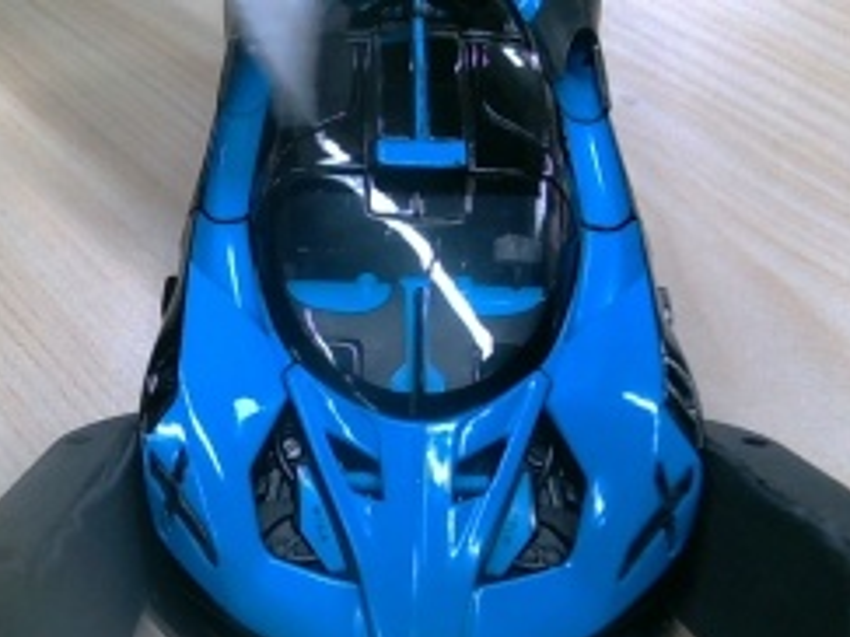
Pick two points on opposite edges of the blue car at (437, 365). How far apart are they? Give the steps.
Physical span: about 5.7 cm
Edge pixels: (152, 365), (683, 365)
Span in pixels = 683 - 152 = 531 px
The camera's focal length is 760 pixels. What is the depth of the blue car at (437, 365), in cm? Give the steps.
Distance from the camera = focal length * physical span / span in pixels = 760 * 5.7 / 531 = 8.2 cm
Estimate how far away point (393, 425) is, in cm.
7.8
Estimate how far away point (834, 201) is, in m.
0.14
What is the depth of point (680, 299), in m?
0.13
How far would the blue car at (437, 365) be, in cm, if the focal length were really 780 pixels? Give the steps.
Distance from the camera = focal length * physical span / span in pixels = 780 * 5.7 / 531 = 8.4 cm
